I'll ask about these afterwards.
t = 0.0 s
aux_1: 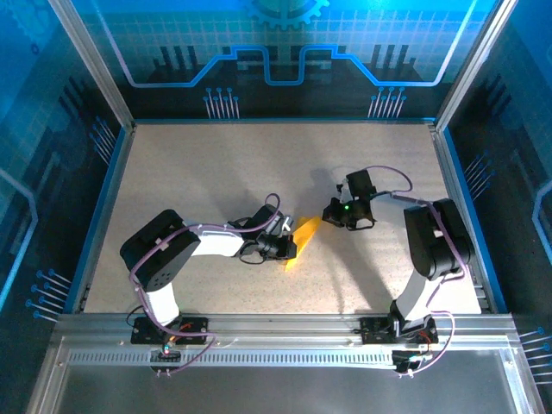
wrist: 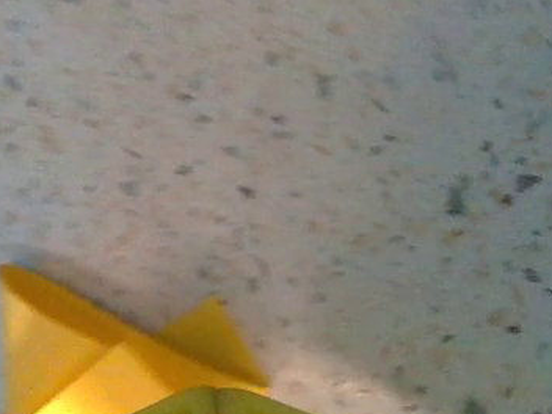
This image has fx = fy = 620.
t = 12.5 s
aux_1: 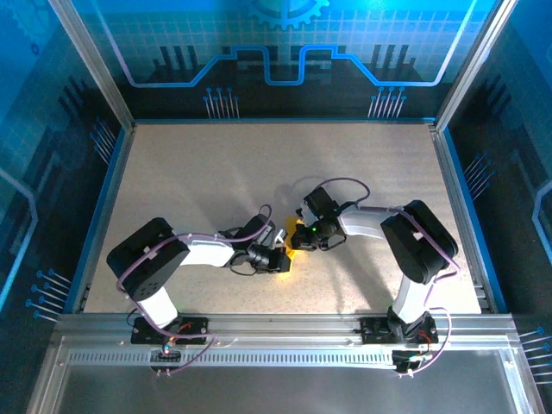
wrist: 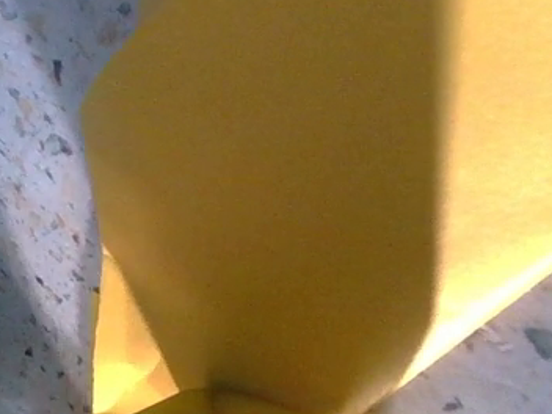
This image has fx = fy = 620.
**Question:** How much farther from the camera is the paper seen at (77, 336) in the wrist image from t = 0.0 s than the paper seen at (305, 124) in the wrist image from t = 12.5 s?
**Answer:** 0.06 meters.

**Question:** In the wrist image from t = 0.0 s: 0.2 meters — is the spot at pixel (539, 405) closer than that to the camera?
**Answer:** Yep.

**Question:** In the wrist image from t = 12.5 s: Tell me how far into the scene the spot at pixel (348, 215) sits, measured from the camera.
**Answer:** Around 0.07 meters.

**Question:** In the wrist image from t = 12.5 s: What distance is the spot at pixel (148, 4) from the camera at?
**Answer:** Around 0.07 meters.

